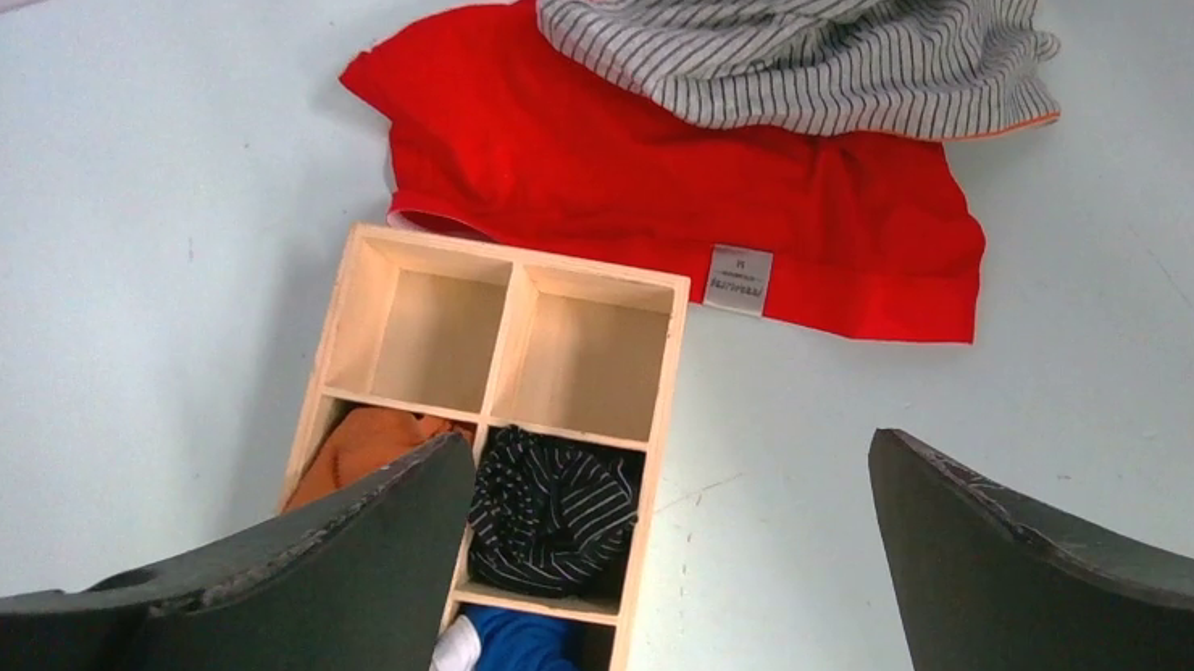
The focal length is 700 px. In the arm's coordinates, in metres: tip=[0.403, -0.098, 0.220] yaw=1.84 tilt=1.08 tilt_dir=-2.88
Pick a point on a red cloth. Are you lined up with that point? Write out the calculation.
Red cloth: at (541, 158)
Going straight down, the gripper lands at: (665, 483)
Error right in the picture ≈ -0.068 m
Error up in the picture ≈ 0.172 m
Picture right, in the arm's axes = (cos(yaw), sin(yaw)) = (cos(1.84), sin(1.84)) = (-0.266, 0.964)
Picture up, in the arm's axes = (-sin(yaw), cos(yaw)) = (-0.964, -0.266)
Move = error right × picture right + error up × picture up = -0.068 × (-0.266, 0.964) + 0.172 × (-0.964, -0.266) = (-0.148, -0.111) m
Goal = tip + move = (0.403, -0.098) + (-0.148, -0.111) = (0.255, -0.209) m
Length of the move = √((-0.148)² + (-0.111)²) = 0.185 m
Lined up (within 0.02 m)? 0.185 ≥ 0.02, so no
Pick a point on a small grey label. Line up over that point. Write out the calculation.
Small grey label: at (739, 268)
Going straight down, the gripper lands at: (665, 483)
Error right in the picture ≈ 0.039 m
Error up in the picture ≈ 0.113 m
Picture right, in the arm's axes = (cos(yaw), sin(yaw)) = (cos(1.84), sin(1.84)) = (-0.266, 0.964)
Picture up, in the arm's axes = (-sin(yaw), cos(yaw)) = (-0.964, -0.266)
Move = error right × picture right + error up × picture up = 0.039 × (-0.266, 0.964) + 0.113 × (-0.964, -0.266) = (-0.119, 0.008) m
Goal = tip + move = (0.403, -0.098) + (-0.119, 0.008) = (0.284, -0.090) m
Length of the move = √((-0.119)² + 0.008²) = 0.119 m
Lined up before moving (within 0.02 m)? 0.119 ≥ 0.02, so no
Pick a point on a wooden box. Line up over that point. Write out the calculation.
Wooden box: at (531, 345)
Going straight down, the gripper lands at: (665, 483)
Error right in the picture ≈ -0.070 m
Error up in the picture ≈ 0.071 m
Picture right, in the arm's axes = (cos(yaw), sin(yaw)) = (cos(1.84), sin(1.84)) = (-0.266, 0.964)
Picture up, in the arm's axes = (-sin(yaw), cos(yaw)) = (-0.964, -0.266)
Move = error right × picture right + error up × picture up = -0.070 × (-0.266, 0.964) + 0.071 × (-0.964, -0.266) = (-0.050, -0.086) m
Goal = tip + move = (0.403, -0.098) + (-0.050, -0.086) = (0.353, -0.184) m
Length of the move = √((-0.050)² + (-0.086)²) = 0.099 m
Lined up before moving (within 0.02 m)? 0.099 ≥ 0.02, so no
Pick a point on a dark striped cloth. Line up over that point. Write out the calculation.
Dark striped cloth: at (810, 54)
Going straight down, the gripper lands at: (665, 483)
Error right in the picture ≈ 0.074 m
Error up in the picture ≈ 0.217 m
Picture right, in the arm's axes = (cos(yaw), sin(yaw)) = (cos(1.84), sin(1.84)) = (-0.266, 0.964)
Picture up, in the arm's axes = (-sin(yaw), cos(yaw)) = (-0.964, -0.266)
Move = error right × picture right + error up × picture up = 0.074 × (-0.266, 0.964) + 0.217 × (-0.964, -0.266) = (-0.229, 0.014) m
Goal = tip + move = (0.403, -0.098) + (-0.229, 0.014) = (0.174, -0.084) m
Length of the move = √((-0.229)² + 0.014²) = 0.229 m
Lined up before moving (within 0.02 m)? 0.229 ≥ 0.02, so no
